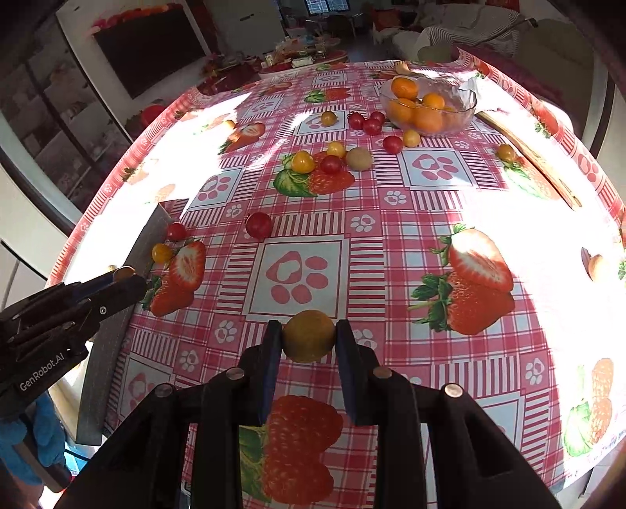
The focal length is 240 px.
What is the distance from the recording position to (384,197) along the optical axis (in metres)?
0.195

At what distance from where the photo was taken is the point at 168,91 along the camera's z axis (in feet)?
6.340

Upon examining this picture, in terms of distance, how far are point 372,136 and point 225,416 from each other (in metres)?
0.294

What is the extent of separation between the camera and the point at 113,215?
1.083ft

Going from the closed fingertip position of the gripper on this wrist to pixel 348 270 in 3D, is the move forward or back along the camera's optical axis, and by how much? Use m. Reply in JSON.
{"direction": "forward", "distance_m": 0.039}

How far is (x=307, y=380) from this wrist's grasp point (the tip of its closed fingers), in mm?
34

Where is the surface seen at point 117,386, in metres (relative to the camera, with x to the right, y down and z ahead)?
(-0.189, 0.118, 0.162)

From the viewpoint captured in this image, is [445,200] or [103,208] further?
[103,208]

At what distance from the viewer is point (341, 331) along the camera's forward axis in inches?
4.06

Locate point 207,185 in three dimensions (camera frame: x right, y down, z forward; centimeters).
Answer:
(-12.7, -10.5, 27.7)

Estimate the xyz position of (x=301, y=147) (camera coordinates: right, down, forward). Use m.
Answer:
(-0.007, -0.145, 0.266)

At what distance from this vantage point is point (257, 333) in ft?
0.529

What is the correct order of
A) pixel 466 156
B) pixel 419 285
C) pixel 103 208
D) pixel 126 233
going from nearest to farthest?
pixel 419 285 → pixel 466 156 → pixel 126 233 → pixel 103 208

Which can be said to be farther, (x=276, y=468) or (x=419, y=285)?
(x=419, y=285)

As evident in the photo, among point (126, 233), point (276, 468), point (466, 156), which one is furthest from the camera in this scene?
point (126, 233)

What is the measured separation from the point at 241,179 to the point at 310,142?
9.5 centimetres

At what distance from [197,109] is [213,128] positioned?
0.234 m

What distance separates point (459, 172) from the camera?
0.190 metres

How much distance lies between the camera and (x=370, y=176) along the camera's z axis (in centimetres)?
21.3

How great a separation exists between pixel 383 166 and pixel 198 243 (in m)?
0.200

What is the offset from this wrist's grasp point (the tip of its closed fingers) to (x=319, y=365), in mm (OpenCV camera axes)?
(7, 24, 11)

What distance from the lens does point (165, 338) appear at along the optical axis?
0.583ft

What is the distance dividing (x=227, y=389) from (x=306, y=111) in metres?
0.389

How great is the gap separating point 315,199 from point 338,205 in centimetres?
2.4

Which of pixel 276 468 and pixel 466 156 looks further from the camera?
pixel 466 156

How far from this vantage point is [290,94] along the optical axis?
15.51 inches

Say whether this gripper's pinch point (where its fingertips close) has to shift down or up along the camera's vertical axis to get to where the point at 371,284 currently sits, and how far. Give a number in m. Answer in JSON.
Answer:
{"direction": "up", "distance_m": 0.025}
